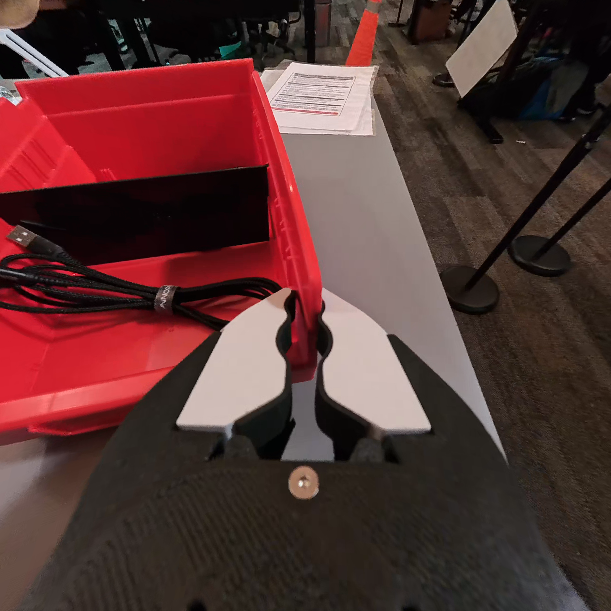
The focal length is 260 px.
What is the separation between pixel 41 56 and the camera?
0.360 m

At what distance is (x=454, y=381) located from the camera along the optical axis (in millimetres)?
178

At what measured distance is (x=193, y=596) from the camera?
3.8 centimetres

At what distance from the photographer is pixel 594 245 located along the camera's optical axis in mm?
1209

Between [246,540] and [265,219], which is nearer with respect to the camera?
[246,540]

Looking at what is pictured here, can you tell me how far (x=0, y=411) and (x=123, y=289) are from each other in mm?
97

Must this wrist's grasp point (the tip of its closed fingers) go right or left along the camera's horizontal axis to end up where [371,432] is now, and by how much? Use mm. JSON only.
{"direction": "right", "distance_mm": 17}

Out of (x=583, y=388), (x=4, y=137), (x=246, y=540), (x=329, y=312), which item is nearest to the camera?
(x=246, y=540)

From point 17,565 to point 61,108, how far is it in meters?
0.343

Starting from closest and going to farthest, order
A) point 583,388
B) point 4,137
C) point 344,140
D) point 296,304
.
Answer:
point 296,304
point 4,137
point 344,140
point 583,388

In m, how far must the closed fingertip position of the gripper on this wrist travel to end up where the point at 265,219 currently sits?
0.111

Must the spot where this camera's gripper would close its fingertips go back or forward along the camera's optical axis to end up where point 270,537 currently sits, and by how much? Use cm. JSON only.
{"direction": "back", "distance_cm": 10.2}

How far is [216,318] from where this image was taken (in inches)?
7.69

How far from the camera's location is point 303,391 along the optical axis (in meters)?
0.177

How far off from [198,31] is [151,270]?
226.5cm

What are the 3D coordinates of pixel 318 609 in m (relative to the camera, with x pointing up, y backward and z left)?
(-0.044, -0.037, -0.002)

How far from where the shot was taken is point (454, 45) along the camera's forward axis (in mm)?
2972

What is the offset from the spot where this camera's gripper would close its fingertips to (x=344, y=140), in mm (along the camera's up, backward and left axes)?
(229, -222, -57)

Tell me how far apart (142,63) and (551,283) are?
8.350 feet

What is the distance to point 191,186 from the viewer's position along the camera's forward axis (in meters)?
0.191

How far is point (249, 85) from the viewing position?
0.831 feet

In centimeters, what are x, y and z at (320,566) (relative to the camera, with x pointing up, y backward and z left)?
(-4.1, -4.1, -0.2)

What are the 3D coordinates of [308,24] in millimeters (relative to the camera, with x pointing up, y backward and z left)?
(1560, -1423, -19)

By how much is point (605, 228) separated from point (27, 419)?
203.0 centimetres

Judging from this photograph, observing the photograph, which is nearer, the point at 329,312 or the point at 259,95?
the point at 329,312

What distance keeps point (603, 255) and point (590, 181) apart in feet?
2.054

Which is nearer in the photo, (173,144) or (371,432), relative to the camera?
(371,432)
